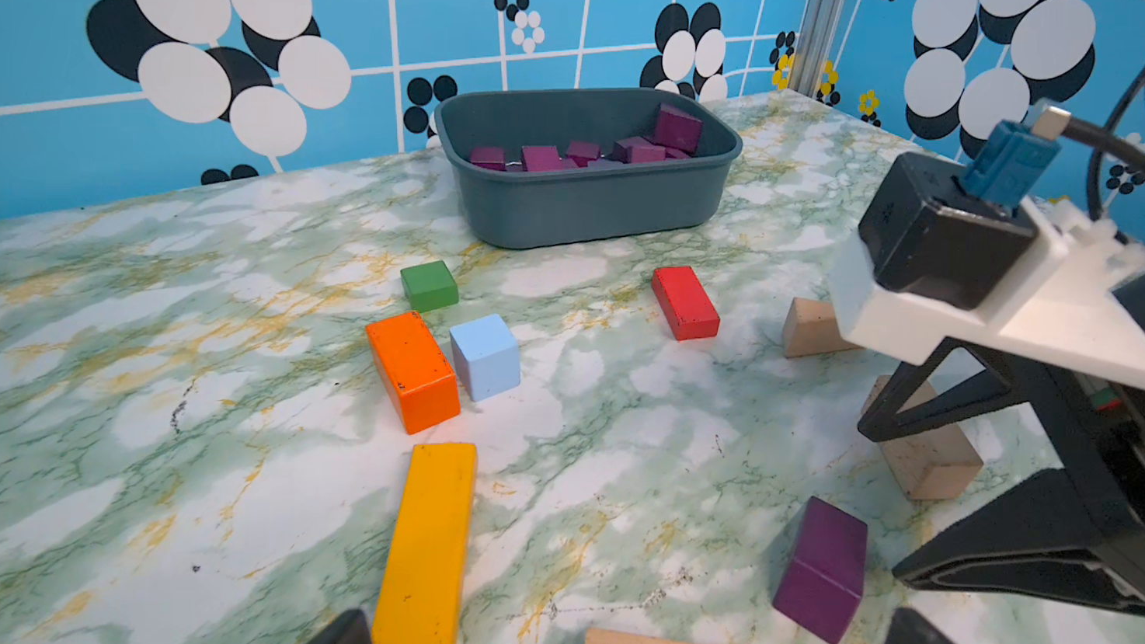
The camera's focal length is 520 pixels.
1. Dragging the purple cube seen at (818,597) to the right in the image: away from the centre or toward the centre?
A) toward the centre
B) away from the centre
B
2. Cropping slivers off the image's lower edge, which object is lost sooner, the purple cube seen at (818,597) or the purple rectangular bar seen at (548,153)?
A) the purple cube
B) the purple rectangular bar
A
3. Counting items across the picture from one side, which side, left or right, should you count from for the purple rectangular bar to be counted after the purple cube seen at (818,597)?
A) right
B) left
A
4. Scrolling through this picture from its lower end, which of the purple rectangular bar or the red block seen at (683,299) do you come across first?
A) the red block
B) the purple rectangular bar
A
